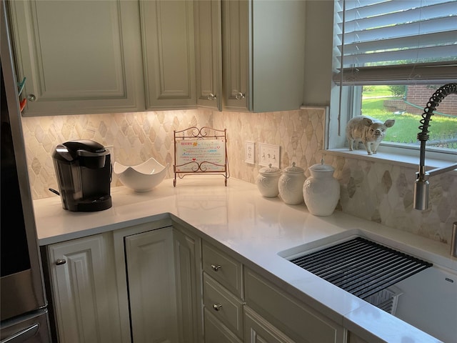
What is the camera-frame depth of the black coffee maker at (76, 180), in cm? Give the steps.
Edge pixels: (81, 140), (81, 212)
Actual size across the view: about 31.9 cm
Apparent size = 212 - 140 = 72 px
Focal length: about 400 px
Depth = focal length * actual size / apparent size = 400 * 31.9 / 72 = 177.2 cm
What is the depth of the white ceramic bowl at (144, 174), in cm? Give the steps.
Edge pixels: (113, 173), (168, 167)
Actual size across the view: about 28.2 cm
Apparent size = sqrt((168 - 113)^2 + (173 - 167)^2) = 55 px
Depth = focal length * actual size / apparent size = 400 * 28.2 / 55 = 205.1 cm
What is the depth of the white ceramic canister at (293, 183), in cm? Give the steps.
Edge pixels: (294, 161), (289, 204)
Actual size across the view: about 19.1 cm
Apparent size = sqrt((294 - 289)^2 + (204 - 161)^2) = 43 px
Depth = focal length * actual size / apparent size = 400 * 19.1 / 43 = 177.7 cm
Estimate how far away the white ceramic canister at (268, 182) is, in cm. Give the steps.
Edge pixels: (270, 163), (269, 198)
Actual size across the view: about 16.3 cm
Apparent size = sqrt((270 - 269)^2 + (198 - 163)^2) = 35 px
Depth = focal length * actual size / apparent size = 400 * 16.3 / 35 = 186.3 cm
